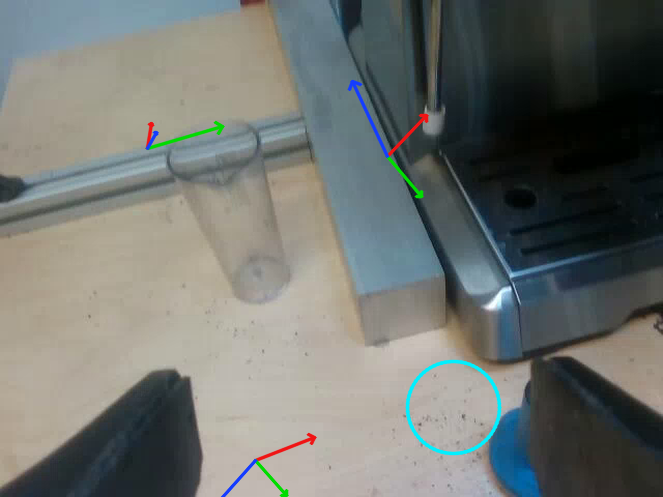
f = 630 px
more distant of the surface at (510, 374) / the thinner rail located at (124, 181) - The thinner rail located at (124, 181)
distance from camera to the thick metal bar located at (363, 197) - 399 mm
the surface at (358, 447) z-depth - 344 mm
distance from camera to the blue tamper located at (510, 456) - 316 mm
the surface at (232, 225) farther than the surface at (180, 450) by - 251 mm
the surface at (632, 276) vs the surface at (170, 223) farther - The surface at (170, 223)
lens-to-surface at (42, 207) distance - 489 mm
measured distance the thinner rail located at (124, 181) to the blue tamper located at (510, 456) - 345 mm
